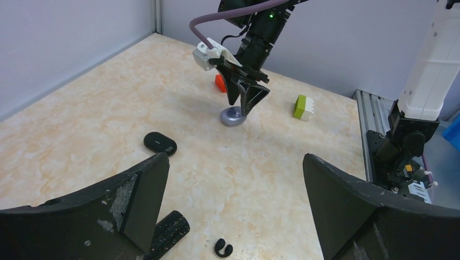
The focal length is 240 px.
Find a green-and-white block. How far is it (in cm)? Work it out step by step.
Location: (304, 103)
Endpoints: (295, 105), (313, 111)
Size in pixels = sqrt((313 - 295)^2 + (111 - 105)^2) = 19 px
Actual size ≈ 4.6 cm
Distance = focal length * actual size / size in pixels = 240 * 4.6 / 19 = 58.1 cm
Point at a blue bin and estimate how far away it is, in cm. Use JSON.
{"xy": [449, 135], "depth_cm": 64.4}
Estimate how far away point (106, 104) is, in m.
0.515
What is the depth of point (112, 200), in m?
0.083
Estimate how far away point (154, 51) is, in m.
0.719
